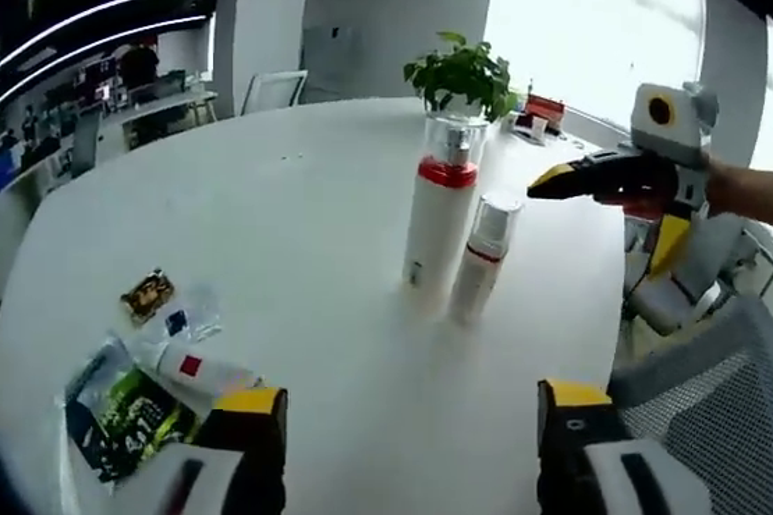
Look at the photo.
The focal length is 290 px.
the shorter white bottle near (x=483, y=254) grasp width = 2.9 cm
the tall white bottle near (x=439, y=219)/the potted plant farther from lens = the potted plant
est. distance the white round table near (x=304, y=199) to the tall white bottle near (x=439, y=219) = 25.9 cm
more remote of the small white tube and the white round table = the white round table
